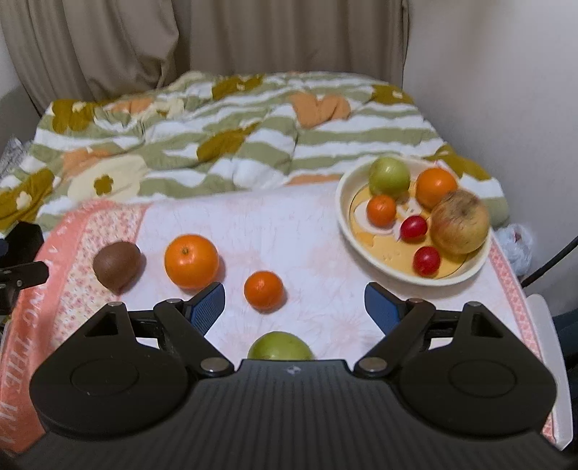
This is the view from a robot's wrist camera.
<question>Find a large orange and give the pixel. Not visible? Then just say 'can't see it'.</question>
<answer>(192,261)</answer>
<question>Which is farther away in this picture, pixel (203,81) or the cloth-covered table at (289,224)? Not visible? Then just say 'can't see it'.</question>
<answer>pixel (203,81)</answer>
<question>How far away from the viewer does the green apple at (280,347) sit? Use millimeters. Not visible? Then just say 'can't see it'.</question>
<answer>roughly 188 mm</answer>
<question>How much distance separates the camera from the striped quilt at (224,145)? Use millimeters. Not visible? Then just say 'can't see it'.</question>
<answer>roughly 716 mm</answer>
<question>How far is pixel (481,73) from where the picture was taken? Use millimeters.</question>
<answer>roughly 634 mm</answer>
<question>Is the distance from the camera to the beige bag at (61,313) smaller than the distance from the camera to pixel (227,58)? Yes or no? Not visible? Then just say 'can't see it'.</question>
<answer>can't see it</answer>
